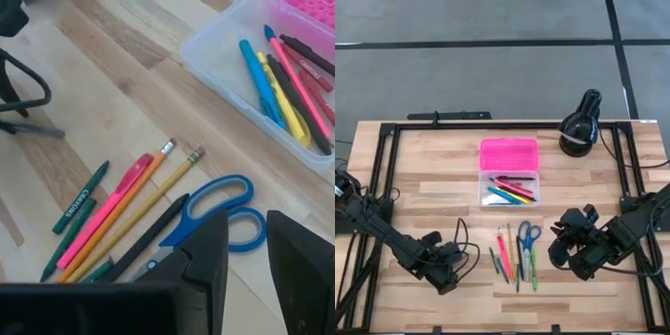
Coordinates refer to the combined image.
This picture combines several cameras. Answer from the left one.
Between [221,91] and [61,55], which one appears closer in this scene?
[221,91]

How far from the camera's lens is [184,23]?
41.7 centimetres

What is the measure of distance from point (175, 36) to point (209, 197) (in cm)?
23.9

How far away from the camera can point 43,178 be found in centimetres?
35.7

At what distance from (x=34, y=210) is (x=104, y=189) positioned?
3.01 inches

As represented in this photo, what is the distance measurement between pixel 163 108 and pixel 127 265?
0.587 feet

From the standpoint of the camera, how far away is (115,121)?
0.37m

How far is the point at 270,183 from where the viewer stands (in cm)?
28.3

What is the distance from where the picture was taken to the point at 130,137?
352 millimetres

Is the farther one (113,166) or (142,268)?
(113,166)

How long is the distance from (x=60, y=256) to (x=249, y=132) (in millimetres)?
225

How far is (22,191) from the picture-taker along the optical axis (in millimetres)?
356

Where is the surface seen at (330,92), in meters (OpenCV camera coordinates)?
(0.177, -0.082, 0.304)

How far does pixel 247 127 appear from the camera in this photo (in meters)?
0.32

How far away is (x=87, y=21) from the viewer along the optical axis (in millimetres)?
471

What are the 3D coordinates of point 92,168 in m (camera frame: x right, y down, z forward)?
(-0.079, 0.002, 0.346)

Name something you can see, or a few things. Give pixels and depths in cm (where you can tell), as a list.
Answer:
- blue-handled scissors (192,224)
- pink marker (98,217): 30.8 cm
